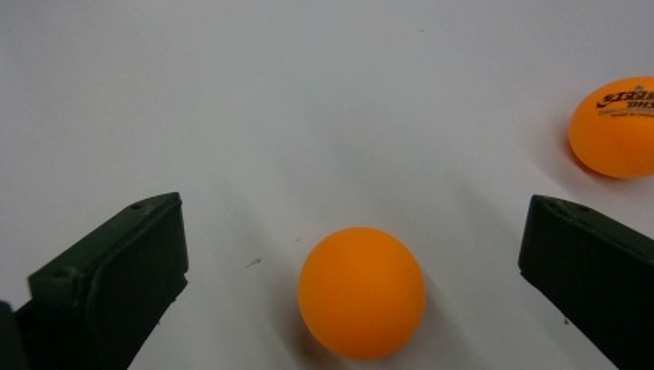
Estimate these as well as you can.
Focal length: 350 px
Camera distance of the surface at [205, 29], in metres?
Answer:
0.191 metres
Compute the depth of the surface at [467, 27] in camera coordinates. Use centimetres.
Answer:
19.3 centimetres
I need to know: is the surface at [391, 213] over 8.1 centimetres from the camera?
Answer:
Yes
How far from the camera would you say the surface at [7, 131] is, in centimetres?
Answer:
15.9 centimetres
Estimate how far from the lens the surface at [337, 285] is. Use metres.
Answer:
0.098 metres
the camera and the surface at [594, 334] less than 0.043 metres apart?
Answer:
No
